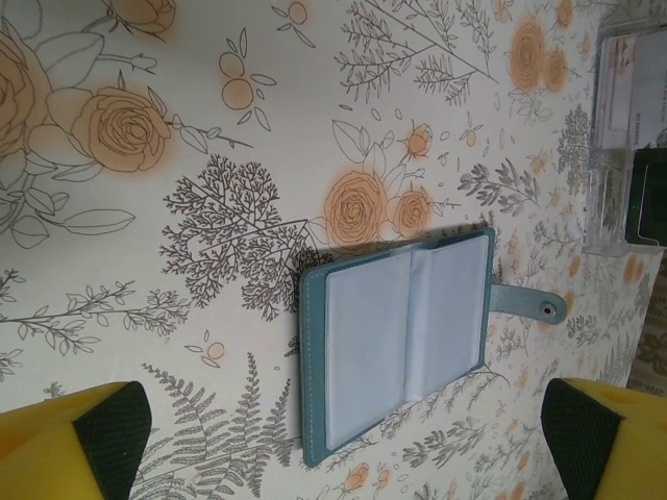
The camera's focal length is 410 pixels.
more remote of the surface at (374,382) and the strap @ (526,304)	strap @ (526,304)
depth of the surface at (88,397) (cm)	8.1
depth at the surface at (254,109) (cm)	15.7
